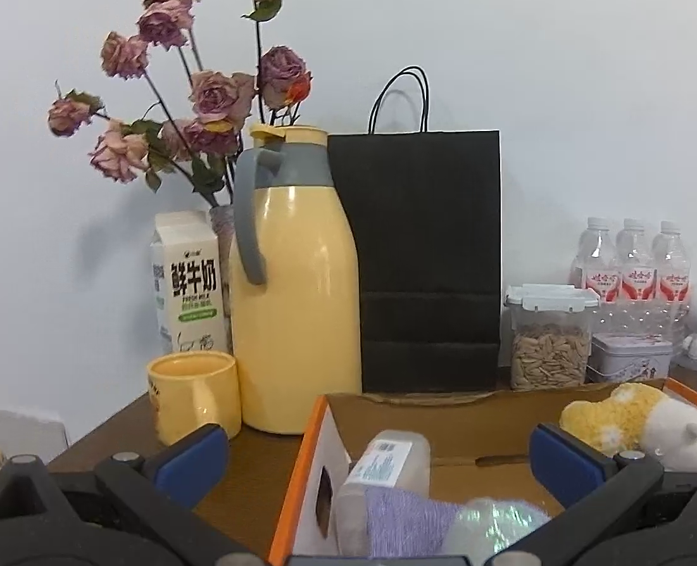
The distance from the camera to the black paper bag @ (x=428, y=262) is 0.572 meters.
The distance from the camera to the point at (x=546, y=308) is 0.526 meters.
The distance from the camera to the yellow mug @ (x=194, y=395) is 0.402 meters.
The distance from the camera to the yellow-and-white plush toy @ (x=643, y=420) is 0.297 meters.
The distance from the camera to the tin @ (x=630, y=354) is 0.522 meters.
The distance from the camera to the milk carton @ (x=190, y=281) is 0.550 meters.
